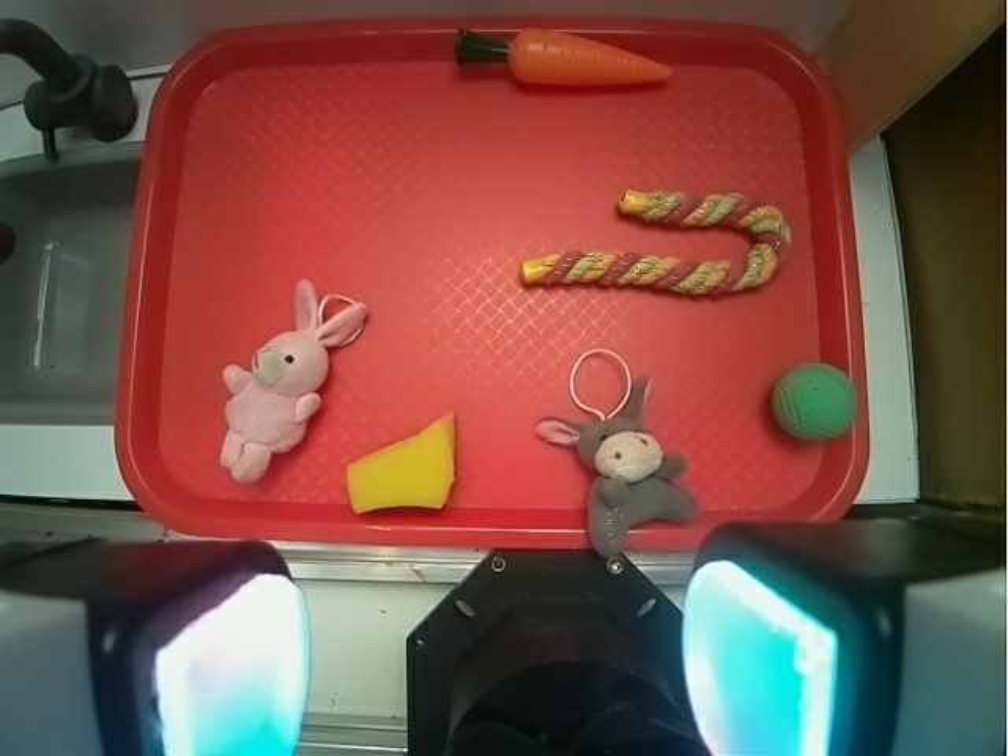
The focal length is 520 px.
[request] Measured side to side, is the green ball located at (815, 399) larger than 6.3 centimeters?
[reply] No
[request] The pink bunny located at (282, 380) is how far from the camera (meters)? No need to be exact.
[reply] Roughly 0.26 meters
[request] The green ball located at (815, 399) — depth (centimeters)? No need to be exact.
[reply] Roughly 25 centimeters
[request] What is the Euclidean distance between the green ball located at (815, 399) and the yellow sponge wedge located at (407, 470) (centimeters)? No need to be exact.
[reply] Roughly 21 centimeters
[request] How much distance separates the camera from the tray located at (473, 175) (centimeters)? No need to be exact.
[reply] Roughly 29 centimeters
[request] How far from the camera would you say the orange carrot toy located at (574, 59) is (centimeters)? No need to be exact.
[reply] Roughly 29 centimeters
